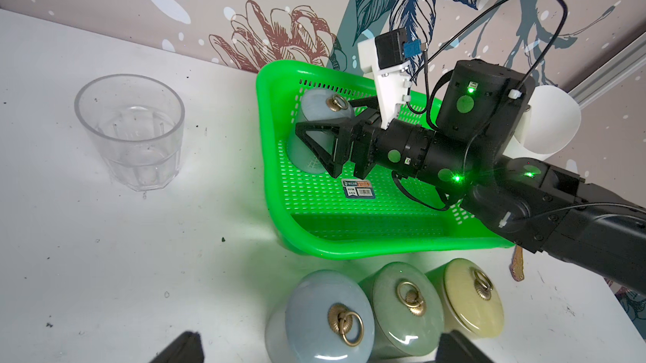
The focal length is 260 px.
### Could you estimate how far the pale blue-grey tea canister @ 316,108 is from the fingertips of the gripper?
It's 26.4 cm.

### Left/right offset of the bright green basket @ 356,250 with respect to the end effector?
3.3 cm right, roughly.

### How far forward along the gripper's axis does the bright green basket @ 356,250 sit relative to the gripper's fingertips?
13.2 cm along the approach axis.

